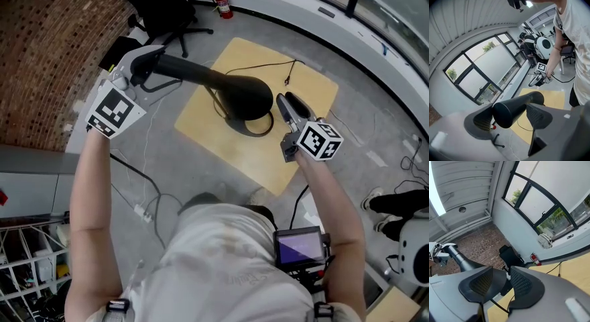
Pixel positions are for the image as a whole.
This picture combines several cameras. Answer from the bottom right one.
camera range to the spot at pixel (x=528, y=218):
1.63 metres
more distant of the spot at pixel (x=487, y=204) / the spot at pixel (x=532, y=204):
the spot at pixel (x=487, y=204)
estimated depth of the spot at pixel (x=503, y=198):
1.74 metres
